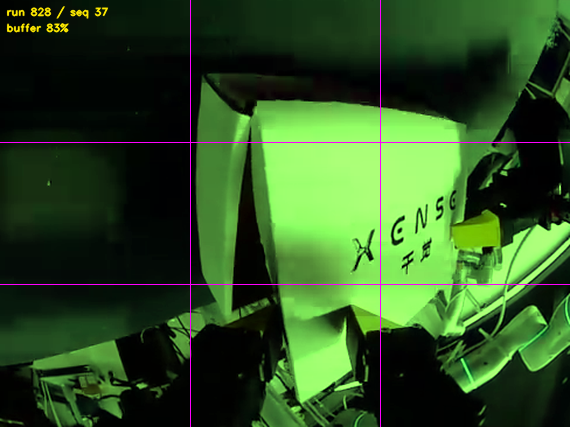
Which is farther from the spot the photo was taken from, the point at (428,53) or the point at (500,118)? Farther: the point at (500,118)
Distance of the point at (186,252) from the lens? The depth is 15.6 cm.
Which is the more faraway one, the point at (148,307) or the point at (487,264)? The point at (487,264), by depth.
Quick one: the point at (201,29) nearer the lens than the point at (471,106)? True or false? true
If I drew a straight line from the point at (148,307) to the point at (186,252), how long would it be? Best guess: 7.4 cm.
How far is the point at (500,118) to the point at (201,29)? About 58.3 cm, straight-line.
